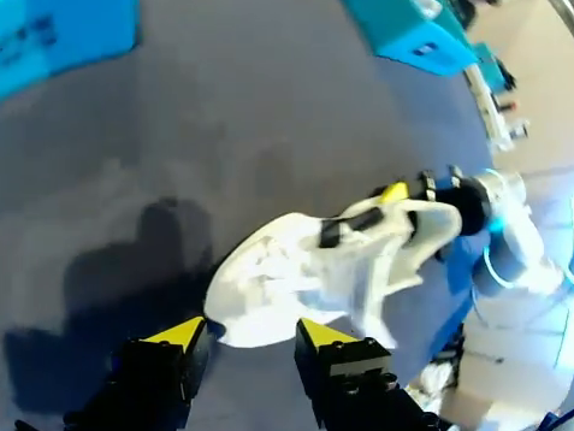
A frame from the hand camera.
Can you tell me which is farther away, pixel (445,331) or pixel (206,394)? pixel (445,331)
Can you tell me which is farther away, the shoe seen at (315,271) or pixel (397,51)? pixel (397,51)
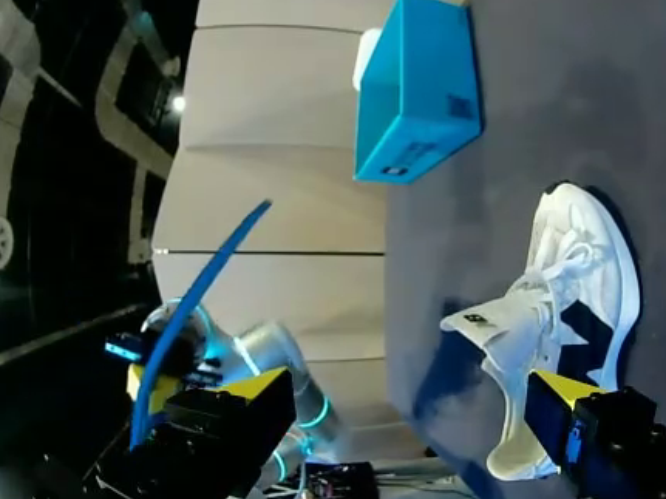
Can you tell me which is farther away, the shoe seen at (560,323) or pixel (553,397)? shoe seen at (560,323)
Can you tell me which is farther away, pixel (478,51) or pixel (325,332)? pixel (325,332)
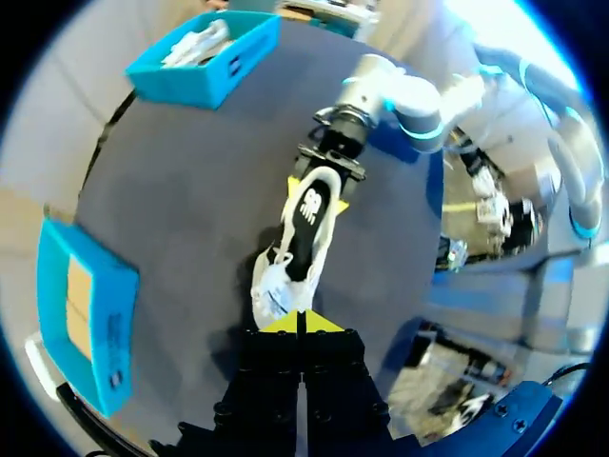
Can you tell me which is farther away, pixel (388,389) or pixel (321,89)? pixel (321,89)
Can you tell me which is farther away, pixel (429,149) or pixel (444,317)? pixel (444,317)
